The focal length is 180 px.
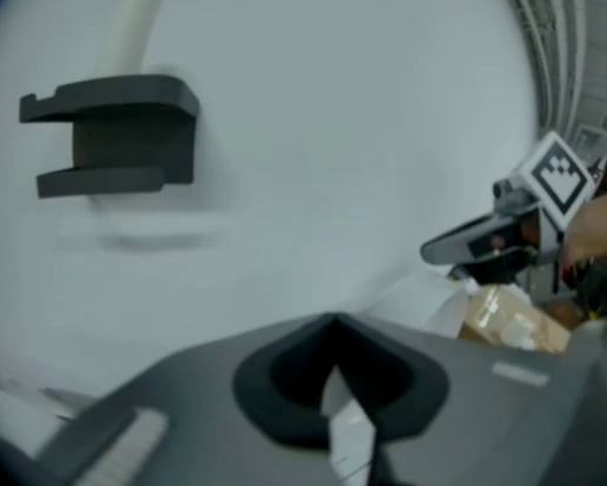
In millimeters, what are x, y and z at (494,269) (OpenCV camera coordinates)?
(219, 38, 137)

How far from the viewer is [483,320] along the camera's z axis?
45.8cm

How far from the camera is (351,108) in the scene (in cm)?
21.6

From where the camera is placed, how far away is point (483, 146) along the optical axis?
0.386 m

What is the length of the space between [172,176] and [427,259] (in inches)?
12.12

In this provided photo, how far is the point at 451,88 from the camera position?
0.241 meters

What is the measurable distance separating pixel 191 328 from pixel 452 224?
0.793 metres

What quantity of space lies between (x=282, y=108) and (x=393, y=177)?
236mm

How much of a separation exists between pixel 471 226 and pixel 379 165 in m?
0.185

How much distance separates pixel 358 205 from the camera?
30.6cm

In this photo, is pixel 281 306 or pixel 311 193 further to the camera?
pixel 281 306

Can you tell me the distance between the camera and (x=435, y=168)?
1.116ft

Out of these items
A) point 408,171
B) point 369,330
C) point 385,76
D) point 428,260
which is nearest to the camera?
point 369,330

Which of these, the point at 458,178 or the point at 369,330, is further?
the point at 458,178

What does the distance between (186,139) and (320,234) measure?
0.772ft

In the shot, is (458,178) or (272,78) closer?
(272,78)

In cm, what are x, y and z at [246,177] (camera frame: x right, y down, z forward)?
(-7.6, -8.3, 22.0)

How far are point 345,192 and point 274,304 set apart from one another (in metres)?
0.245

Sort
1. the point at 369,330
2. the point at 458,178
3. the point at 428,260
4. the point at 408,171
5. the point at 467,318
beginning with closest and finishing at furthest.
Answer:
the point at 369,330
the point at 428,260
the point at 408,171
the point at 458,178
the point at 467,318

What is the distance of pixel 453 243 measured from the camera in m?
0.140

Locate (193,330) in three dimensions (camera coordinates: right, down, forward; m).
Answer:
(-0.205, 0.162, 0.300)

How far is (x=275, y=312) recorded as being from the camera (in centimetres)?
35.2

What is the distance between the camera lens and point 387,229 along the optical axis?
36.6 cm
